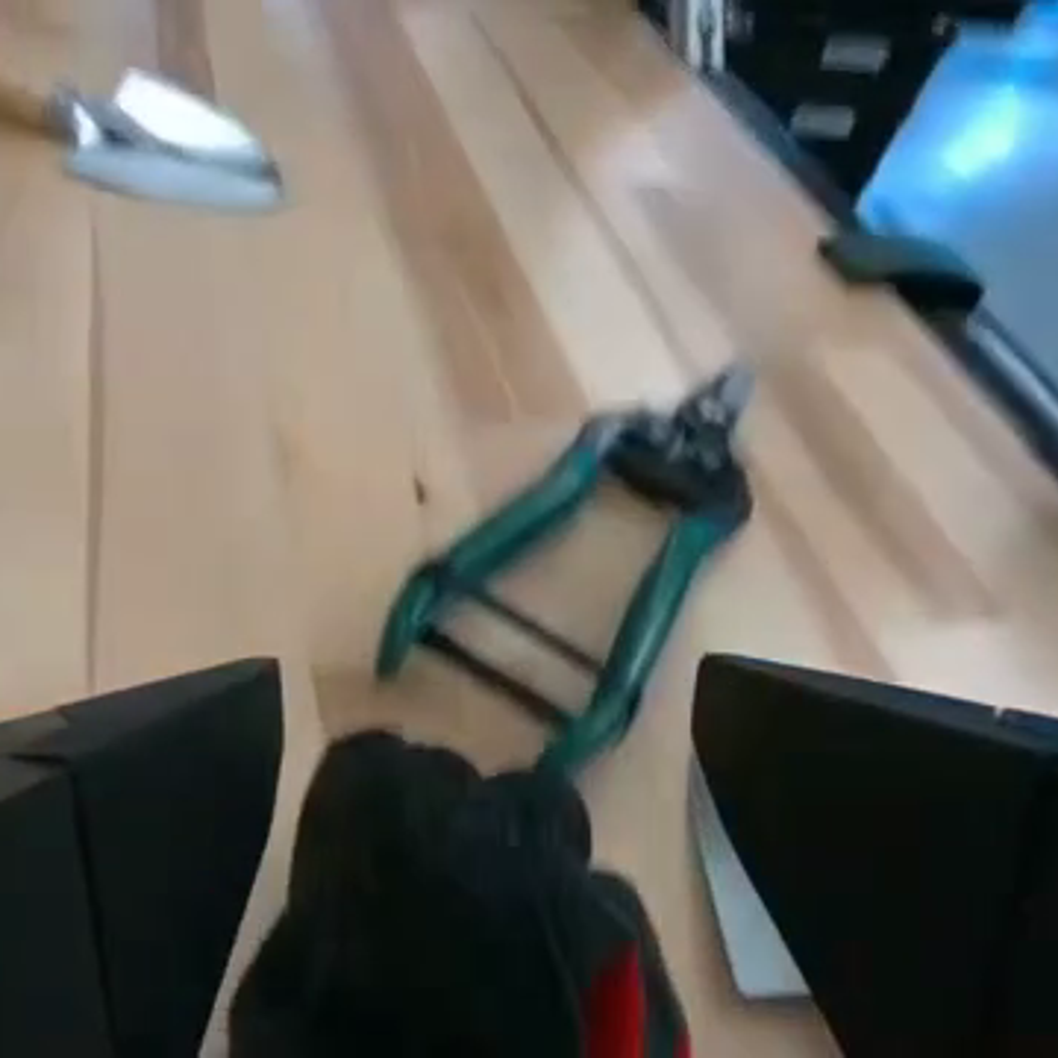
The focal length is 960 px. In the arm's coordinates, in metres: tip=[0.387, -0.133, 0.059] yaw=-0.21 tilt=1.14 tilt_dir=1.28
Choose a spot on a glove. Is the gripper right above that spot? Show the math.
Glove: at (462, 912)
Going straight down, the gripper lands at: (458, 803)
Offset right in the picture ≈ -0.001 m
Offset up in the picture ≈ -0.016 m
Picture right, in the arm's axes = (cos(yaw), sin(yaw)) = (cos(-0.21), sin(-0.21)) = (0.978, -0.208)
Picture up, in the arm's axes = (-sin(yaw), cos(yaw)) = (0.208, 0.978)
Move = offset right · picture right + offset up · picture up = -0.001 · (0.978, -0.208) + (-0.016) · (0.208, 0.978) = (-0.004, -0.015) m
Goal = tip + move = (0.387, -0.133) + (-0.004, -0.015) = (0.383, -0.148) m
Distance to move = √((-0.004)² + (-0.015)²) = 0.016 m
Lined up (within 0.02 m)? 0.016 < 0.02, so yes
